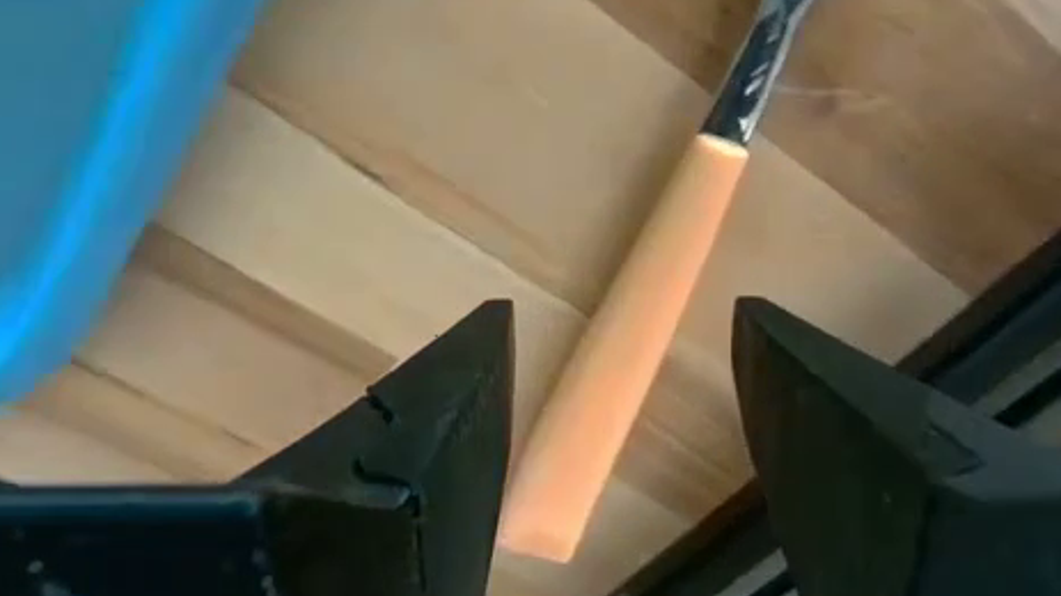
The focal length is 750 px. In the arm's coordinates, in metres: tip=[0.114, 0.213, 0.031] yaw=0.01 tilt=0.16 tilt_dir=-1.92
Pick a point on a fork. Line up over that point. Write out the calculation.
Fork: at (734, 131)
Going straight down, the gripper lands at: (628, 184)
Error right in the picture ≈ 0.018 m
Error up in the picture ≈ 0.015 m
Picture right, in the arm's axes = (cos(yaw), sin(yaw)) = (cos(0.01), sin(0.01)) = (1.000, 0.010)
Picture up, in the arm's axes = (-sin(yaw), cos(yaw)) = (-0.010, 1.000)
Move = error right · picture right + error up · picture up = 0.018 · (1.000, 0.010) + 0.015 · (-0.010, 1.000) = (0.018, 0.015) m
Goal = tip + move = (0.114, 0.213) + (0.018, 0.015) = (0.132, 0.228) m
Length of the move = √(0.018² + 0.015²) = 0.023 m
Already lined up (within 0.02 m)? 0.023 ≥ 0.02, so no
